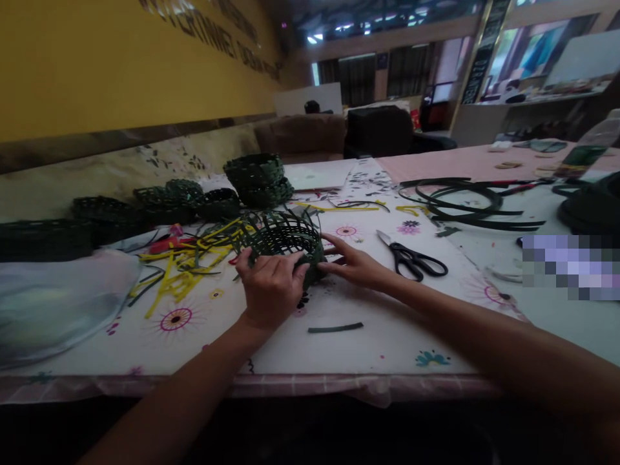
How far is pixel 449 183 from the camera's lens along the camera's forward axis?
685 millimetres

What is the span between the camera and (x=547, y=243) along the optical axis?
36.5cm

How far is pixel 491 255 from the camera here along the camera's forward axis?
1.257 ft

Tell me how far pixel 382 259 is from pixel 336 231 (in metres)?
0.165

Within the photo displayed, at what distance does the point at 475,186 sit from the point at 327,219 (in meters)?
0.506

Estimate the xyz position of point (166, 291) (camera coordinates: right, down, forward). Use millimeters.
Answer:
(-299, 165, 424)

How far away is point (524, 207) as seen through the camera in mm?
512

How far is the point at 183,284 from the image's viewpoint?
0.433 meters

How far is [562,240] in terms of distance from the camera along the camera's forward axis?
0.357 m

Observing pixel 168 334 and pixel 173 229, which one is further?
pixel 173 229

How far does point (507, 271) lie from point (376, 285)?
262 millimetres

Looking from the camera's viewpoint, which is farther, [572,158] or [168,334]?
[572,158]

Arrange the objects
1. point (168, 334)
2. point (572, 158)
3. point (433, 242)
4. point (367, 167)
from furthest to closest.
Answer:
1. point (367, 167)
2. point (572, 158)
3. point (433, 242)
4. point (168, 334)

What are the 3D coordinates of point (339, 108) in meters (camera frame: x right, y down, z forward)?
(0.381, -2.111, 2.641)

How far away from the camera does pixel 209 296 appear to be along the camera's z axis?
15.66 inches

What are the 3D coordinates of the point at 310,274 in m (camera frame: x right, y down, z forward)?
(0.001, 0.095, 0.338)

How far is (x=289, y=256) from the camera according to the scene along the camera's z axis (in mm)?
282

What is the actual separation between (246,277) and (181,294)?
0.798ft

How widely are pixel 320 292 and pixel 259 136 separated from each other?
184.9 cm

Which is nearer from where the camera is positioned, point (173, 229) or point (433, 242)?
point (433, 242)

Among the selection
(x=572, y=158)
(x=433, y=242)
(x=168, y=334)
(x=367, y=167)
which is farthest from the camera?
(x=367, y=167)

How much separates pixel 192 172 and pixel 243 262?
110.4 centimetres

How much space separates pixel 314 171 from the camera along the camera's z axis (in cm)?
101.8
